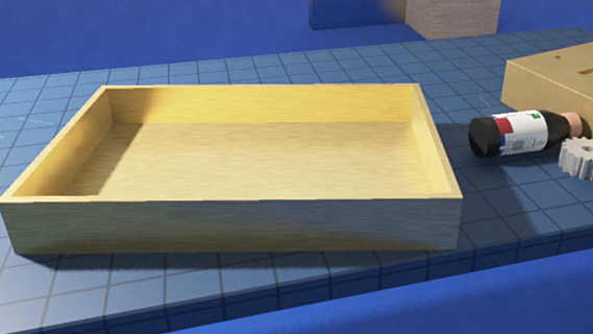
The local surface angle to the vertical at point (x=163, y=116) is 0 deg.
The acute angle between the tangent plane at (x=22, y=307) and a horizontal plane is 0 deg.
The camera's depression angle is 32 deg.
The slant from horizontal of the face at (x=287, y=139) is 0 deg.
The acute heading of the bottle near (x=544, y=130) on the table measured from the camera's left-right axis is 11 deg.
